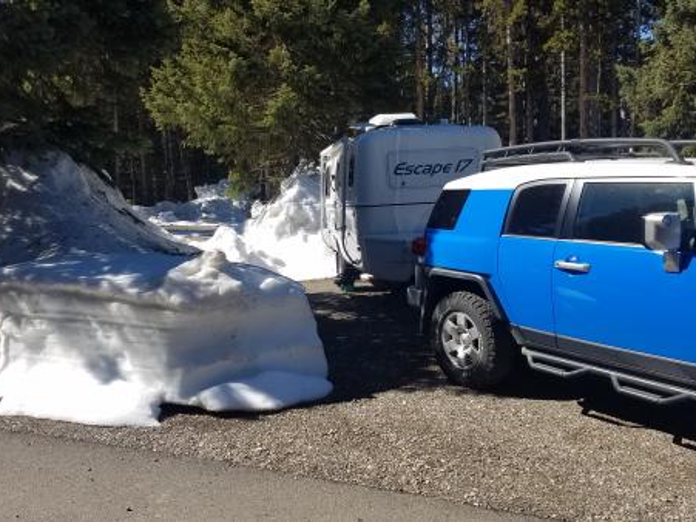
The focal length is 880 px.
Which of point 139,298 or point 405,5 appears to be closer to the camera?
point 139,298

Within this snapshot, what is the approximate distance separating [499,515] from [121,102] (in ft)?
24.4

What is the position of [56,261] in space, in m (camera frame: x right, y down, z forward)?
(-2.70, 0.01, 8.22)

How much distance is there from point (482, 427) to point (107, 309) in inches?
125

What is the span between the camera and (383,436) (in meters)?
6.02

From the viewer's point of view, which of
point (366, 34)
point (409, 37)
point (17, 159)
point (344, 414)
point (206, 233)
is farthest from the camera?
point (409, 37)

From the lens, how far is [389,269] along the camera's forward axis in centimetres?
1155

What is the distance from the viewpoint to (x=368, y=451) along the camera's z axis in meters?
5.71

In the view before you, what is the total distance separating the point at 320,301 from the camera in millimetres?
12527

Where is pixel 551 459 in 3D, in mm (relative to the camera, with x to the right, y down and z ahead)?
(1276, 1242, 5493)

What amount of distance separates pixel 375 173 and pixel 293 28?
8.45 metres

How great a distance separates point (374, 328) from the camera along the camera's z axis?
33.9 feet

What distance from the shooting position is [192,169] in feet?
170

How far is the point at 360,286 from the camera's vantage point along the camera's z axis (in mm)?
14007

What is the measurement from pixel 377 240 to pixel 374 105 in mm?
9594

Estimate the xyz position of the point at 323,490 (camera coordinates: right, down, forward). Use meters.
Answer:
(-0.14, 1.32, 5.08)

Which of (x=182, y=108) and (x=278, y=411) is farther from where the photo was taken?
(x=182, y=108)

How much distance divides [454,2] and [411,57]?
16111 mm

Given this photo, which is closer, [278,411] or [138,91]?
[278,411]

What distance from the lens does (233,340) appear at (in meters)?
7.12

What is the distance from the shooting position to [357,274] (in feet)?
42.5

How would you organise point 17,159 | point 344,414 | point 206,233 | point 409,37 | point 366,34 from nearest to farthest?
point 344,414
point 17,159
point 366,34
point 206,233
point 409,37

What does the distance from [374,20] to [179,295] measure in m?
14.9
